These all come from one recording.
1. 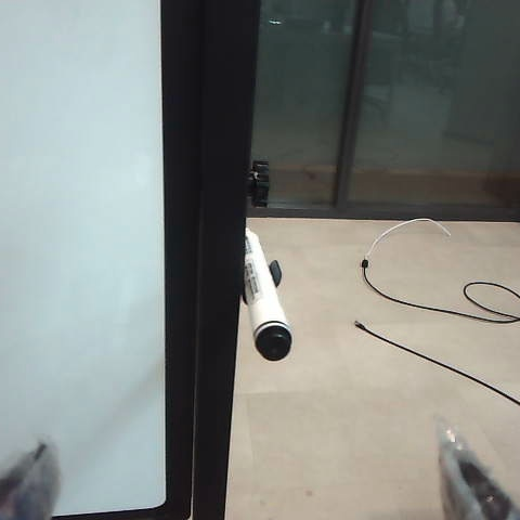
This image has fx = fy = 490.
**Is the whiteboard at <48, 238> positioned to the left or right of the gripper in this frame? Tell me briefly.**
Left, judging by the image.

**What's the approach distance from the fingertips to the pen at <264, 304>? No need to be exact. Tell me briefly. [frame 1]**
About 11 centimeters.

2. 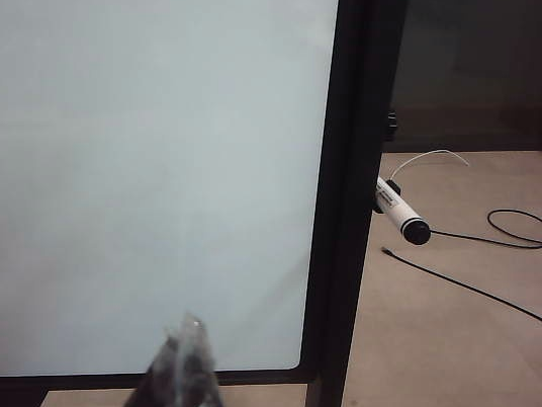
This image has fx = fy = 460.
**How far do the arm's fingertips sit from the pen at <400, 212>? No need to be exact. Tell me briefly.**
Around 22 centimeters, I'd say.

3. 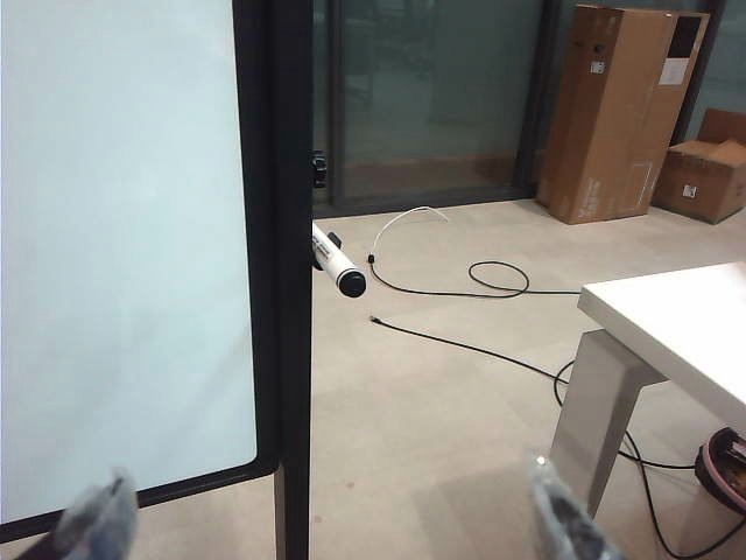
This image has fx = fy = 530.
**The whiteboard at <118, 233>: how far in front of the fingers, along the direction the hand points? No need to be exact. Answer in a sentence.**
That'd be 19 centimeters.

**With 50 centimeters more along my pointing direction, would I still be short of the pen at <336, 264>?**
no

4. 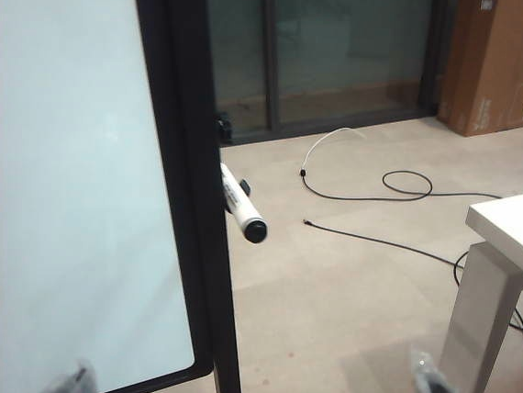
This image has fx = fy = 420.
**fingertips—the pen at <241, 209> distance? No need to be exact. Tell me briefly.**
Roughly 18 centimeters.

